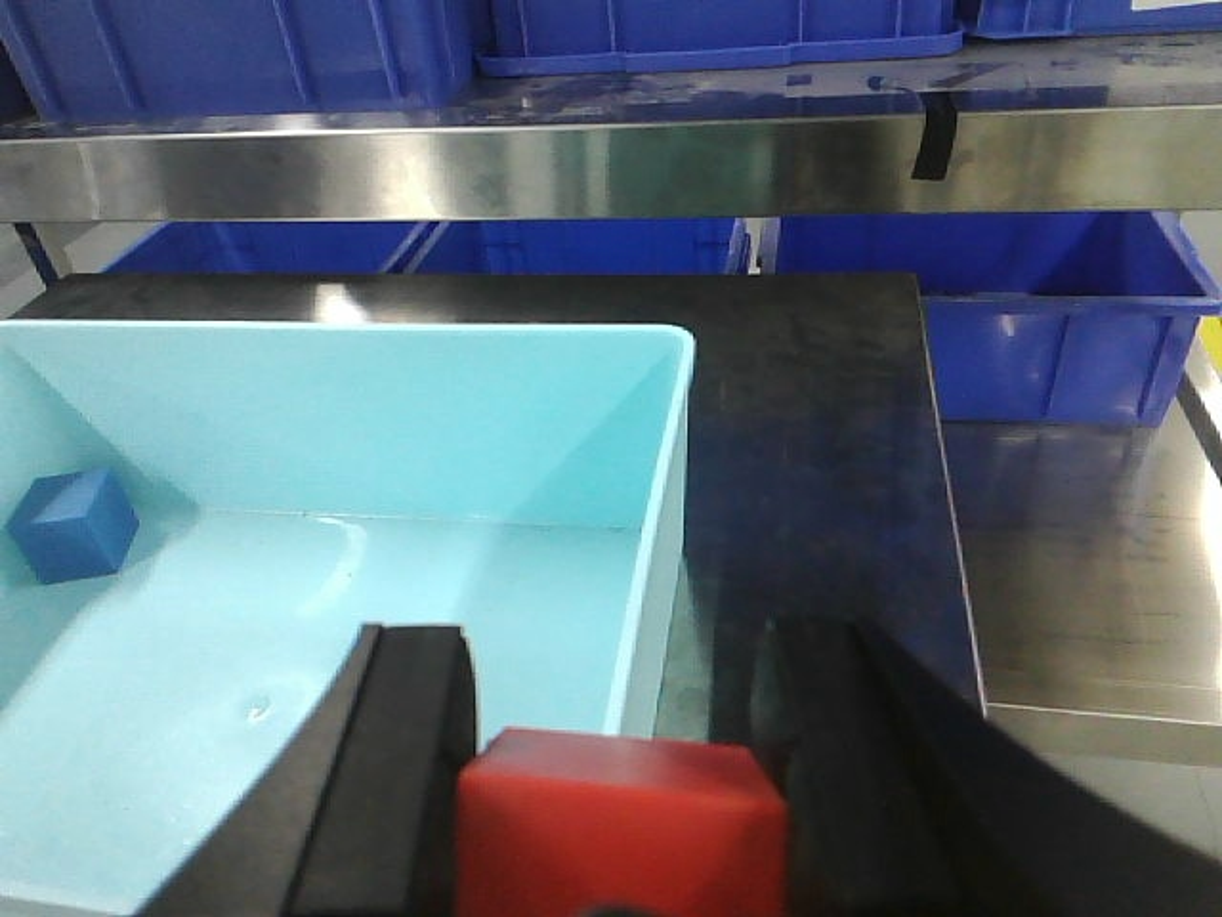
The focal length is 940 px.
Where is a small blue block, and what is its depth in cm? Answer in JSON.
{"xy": [71, 528], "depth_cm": 41.3}
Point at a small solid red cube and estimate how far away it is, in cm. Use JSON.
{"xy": [623, 831], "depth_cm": 9.2}
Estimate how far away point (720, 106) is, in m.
0.568
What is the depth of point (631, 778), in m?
0.095
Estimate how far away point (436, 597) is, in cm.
40.2
